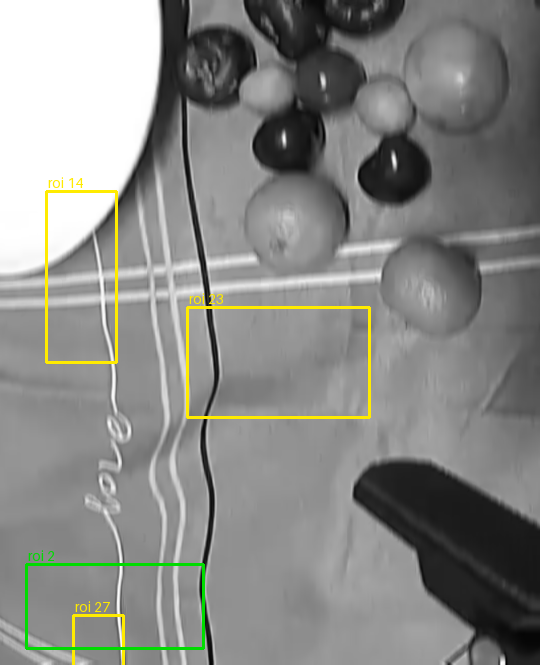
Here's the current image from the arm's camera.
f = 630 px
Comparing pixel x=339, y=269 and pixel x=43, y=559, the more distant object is pixel x=43, y=559.
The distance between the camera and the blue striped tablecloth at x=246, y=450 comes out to 0.336 m.
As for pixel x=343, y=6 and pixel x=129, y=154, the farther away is pixel x=129, y=154.
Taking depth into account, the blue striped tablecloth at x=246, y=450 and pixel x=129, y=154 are 0.168 m apart.
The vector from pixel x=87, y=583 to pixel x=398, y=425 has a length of 0.258 m.
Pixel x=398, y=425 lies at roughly 0.298 m from the camera.
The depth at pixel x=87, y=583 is 0.413 m.
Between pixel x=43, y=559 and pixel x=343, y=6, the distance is 0.420 m.
